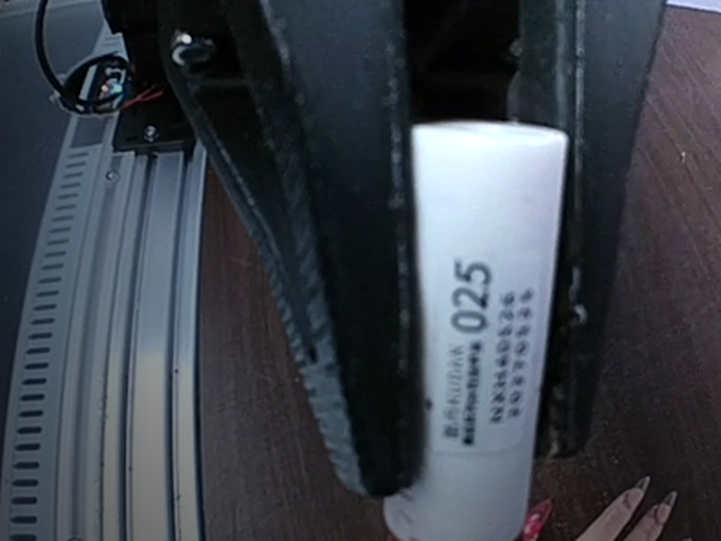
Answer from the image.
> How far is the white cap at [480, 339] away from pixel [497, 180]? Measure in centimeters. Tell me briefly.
That's roughly 1.4 cm.
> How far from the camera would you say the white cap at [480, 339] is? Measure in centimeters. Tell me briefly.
It's 5.2 cm away.
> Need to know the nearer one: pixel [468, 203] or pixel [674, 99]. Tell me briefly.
It's pixel [468, 203].
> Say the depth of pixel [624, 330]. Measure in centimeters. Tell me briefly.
Pixel [624, 330] sits about 39.4 cm away.
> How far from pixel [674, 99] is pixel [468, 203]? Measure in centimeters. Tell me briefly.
It comes to 60.6 cm.
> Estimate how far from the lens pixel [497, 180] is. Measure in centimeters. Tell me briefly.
Roughly 4.8 cm from the viewpoint.
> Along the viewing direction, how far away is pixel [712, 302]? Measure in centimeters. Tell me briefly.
Its depth is about 40.9 cm.
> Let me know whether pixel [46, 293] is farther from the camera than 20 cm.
Yes.
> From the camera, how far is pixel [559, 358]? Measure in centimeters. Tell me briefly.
It's roughly 5.8 cm from the lens.
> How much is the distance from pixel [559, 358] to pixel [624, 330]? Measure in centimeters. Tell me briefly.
My estimate is 37.4 cm.
